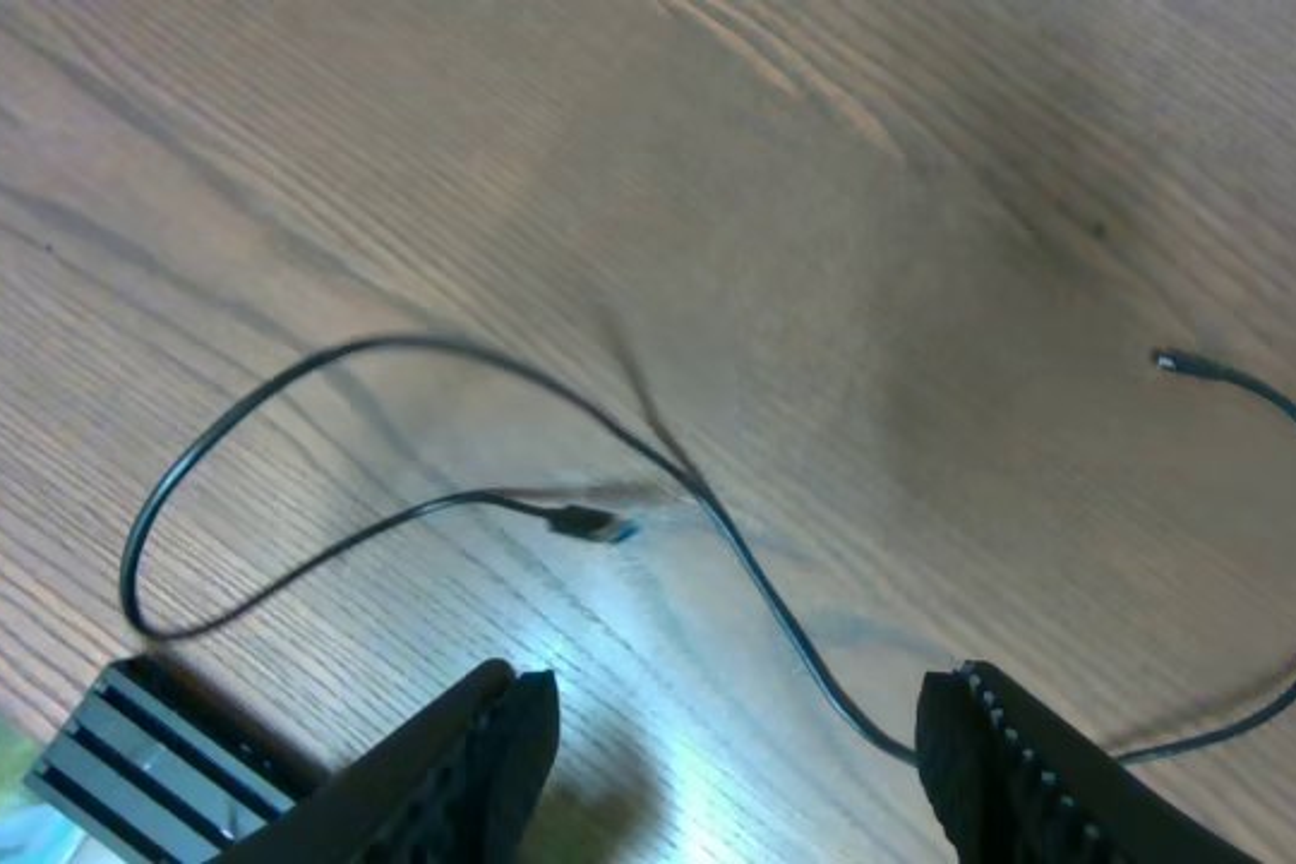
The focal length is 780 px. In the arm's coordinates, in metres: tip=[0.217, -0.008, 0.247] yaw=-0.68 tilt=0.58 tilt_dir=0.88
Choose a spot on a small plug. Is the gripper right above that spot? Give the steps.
Small plug: pixel (586, 524)
Going straight down, the gripper lands at: (730, 577)
Gap right in the image ≈ -0.065 m
Gap up in the image ≈ 0.023 m
Image right, in the arm's axes = (cos(yaw), sin(yaw)) = (cos(-0.68), sin(-0.68)) = (0.778, -0.629)
Image up, in the arm's axes = (-sin(yaw), cos(yaw)) = (0.629, 0.778)
Move = gap right · image right + gap up · image up = -0.065 · (0.778, -0.629) + 0.023 · (0.629, 0.778) = (-0.036, 0.059) m
Goal = tip + move = (0.217, -0.008) + (-0.036, 0.059) = (0.181, 0.051) m
Length of the move = √((-0.036)² + 0.059²) = 0.069 m
Lined up (within 0.02 m)? 0.069 ≥ 0.02, so no
